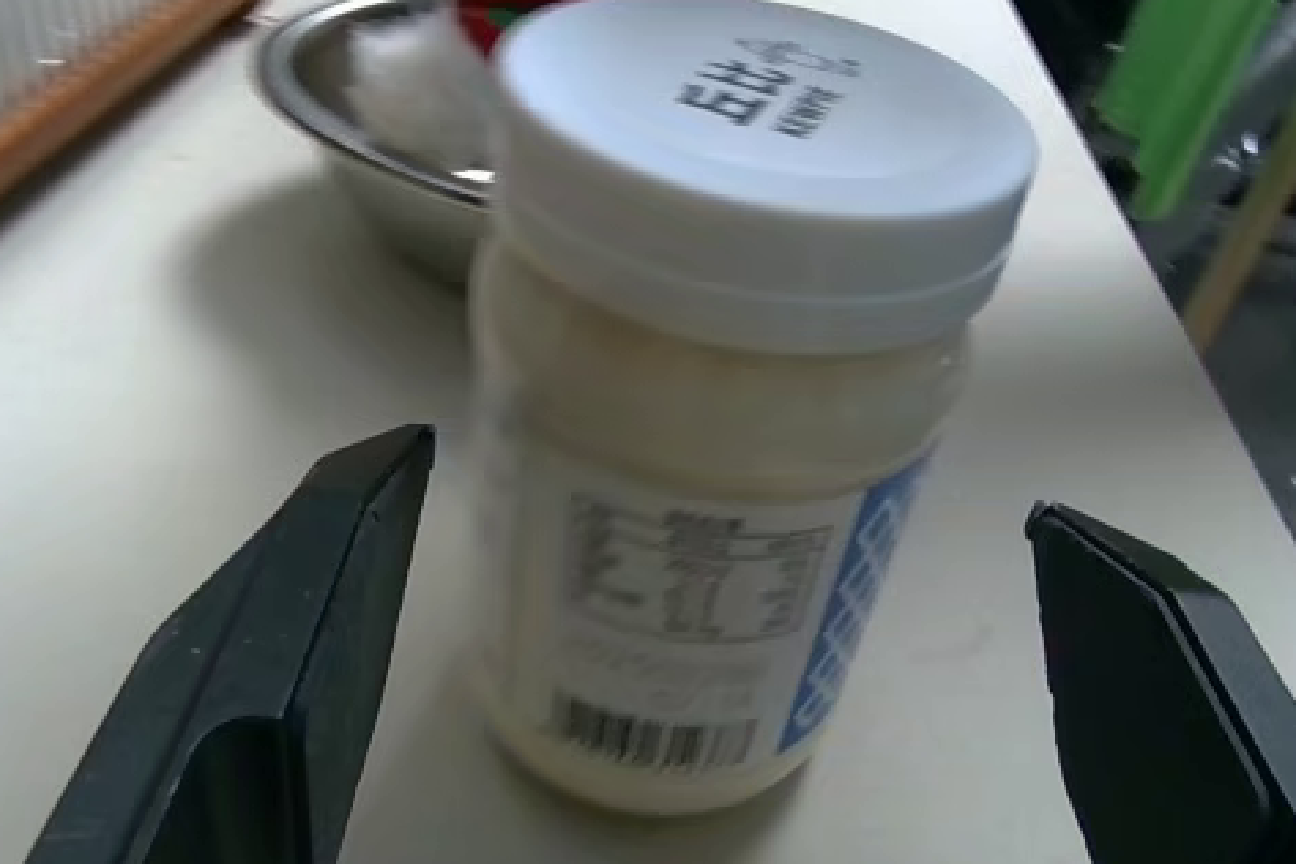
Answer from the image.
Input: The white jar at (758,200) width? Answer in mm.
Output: Roughly 54 mm.
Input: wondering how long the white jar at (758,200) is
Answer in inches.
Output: Maybe 4.4 in.
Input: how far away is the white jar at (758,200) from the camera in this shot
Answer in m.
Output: It's about 0.100 m away.
